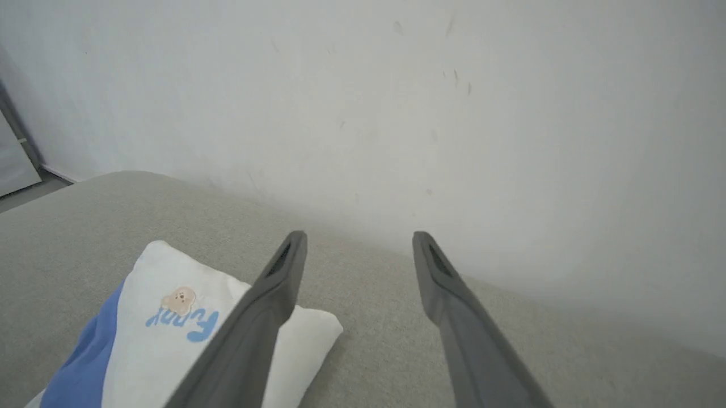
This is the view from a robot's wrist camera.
Which one is more distant from the lens: the surface at (x=393, y=178) or the surface at (x=179, y=110)?
Answer: The surface at (x=179, y=110).
Is the surface at (x=630, y=389) less than 4 inches away from where the picture was taken? Yes or no?
Answer: no
Which is the more faraway one, the surface at (x=203, y=211) or the surface at (x=158, y=371)?
Answer: Farther: the surface at (x=203, y=211)
Camera-to-surface at (x=634, y=88) range? Use inches.
Answer: The camera is 10.5 inches from the surface at (x=634, y=88).
Depth of the surface at (x=537, y=292) from the viewer? Use inches.
Answer: Approximately 16.9 inches.
Estimate the true distance between the surface at (x=630, y=389) and the surface at (x=634, y=88). Use inches.
Answer: I'd say 11.1 inches.
